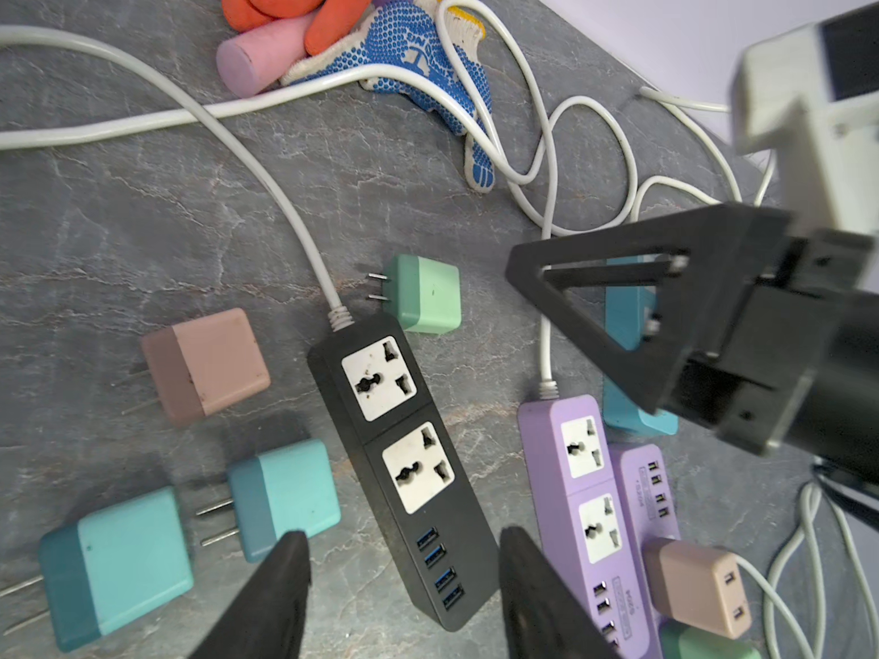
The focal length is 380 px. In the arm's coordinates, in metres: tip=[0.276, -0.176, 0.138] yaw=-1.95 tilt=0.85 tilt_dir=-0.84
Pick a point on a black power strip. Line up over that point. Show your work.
Black power strip: at (399, 466)
Where the gripper would land: (297, 506)
Error right in the image: about 0.051 m
Error up in the image: about 0.015 m
Image right, in the arm's axes = (cos(yaw), sin(yaw)) = (cos(-1.95), sin(-1.95)) = (-0.370, -0.929)
Image up, in the arm's axes = (-sin(yaw), cos(yaw)) = (0.929, -0.370)
Move = error right * image right + error up * image up = 0.051 * (-0.370, -0.929) + 0.015 * (0.929, -0.370) = (-0.005, -0.053) m
New position = tip + move = (0.276, -0.176) + (-0.005, -0.053) = (0.271, -0.229) m
Distance to move = sqrt((-0.005)^2 + (-0.053)^2) = 0.053 m
Lined up to begin with (within 0.02 m)? 0.053 >= 0.02, so no
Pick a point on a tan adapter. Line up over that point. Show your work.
Tan adapter: at (204, 365)
Where the gripper would land: (297, 506)
Error right in the image: about -0.046 m
Error up in the image: about 0.059 m
Image right, in the arm's axes = (cos(yaw), sin(yaw)) = (cos(-1.95), sin(-1.95)) = (-0.370, -0.929)
Image up, in the arm's axes = (-sin(yaw), cos(yaw)) = (0.929, -0.370)
Move = error right * image right + error up * image up = -0.046 * (-0.370, -0.929) + 0.059 * (0.929, -0.370) = (0.072, 0.021) m
New position = tip + move = (0.276, -0.176) + (0.072, 0.021) = (0.348, -0.155) m
Distance to move = sqrt(0.072^2 + 0.021^2) = 0.075 m
Lined up to begin with (within 0.02 m)? 0.075 >= 0.02, so no
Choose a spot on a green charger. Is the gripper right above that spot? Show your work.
Green charger: at (706, 654)
Where the gripper would land: (297, 506)
Error right in the image: about 0.245 m
Error up in the image: about -0.092 m
Image right, in the arm's axes = (cos(yaw), sin(yaw)) = (cos(-1.95), sin(-1.95)) = (-0.370, -0.929)
Image up, in the arm's axes = (-sin(yaw), cos(yaw)) = (0.929, -0.370)
Move = error right * image right + error up * image up = 0.245 * (-0.370, -0.929) + (-0.092) * (0.929, -0.370) = (-0.176, -0.194) m
New position = tip + move = (0.276, -0.176) + (-0.176, -0.194) = (0.100, -0.370) m
Distance to move = sqrt((-0.176)^2 + (-0.194)^2) = 0.262 m
Lined up (within 0.02 m)? 0.262 >= 0.02, so no
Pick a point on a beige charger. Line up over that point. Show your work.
Beige charger: at (694, 583)
Where the gripper would land: (297, 506)
Error right in the image: about 0.237 m
Error up in the image: about -0.053 m
Image right, in the arm's axes = (cos(yaw), sin(yaw)) = (cos(-1.95), sin(-1.95)) = (-0.370, -0.929)
Image up, in the arm's axes = (-sin(yaw), cos(yaw)) = (0.929, -0.370)
Move = error right * image right + error up * image up = 0.237 * (-0.370, -0.929) + (-0.053) * (0.929, -0.370) = (-0.137, -0.201) m
New position = tip + move = (0.276, -0.176) + (-0.137, -0.201) = (0.139, -0.377) m
Distance to move = sqrt((-0.137)^2 + (-0.201)^2) = 0.243 m
Lined up to begin with (within 0.02 m)? 0.243 >= 0.02, so no
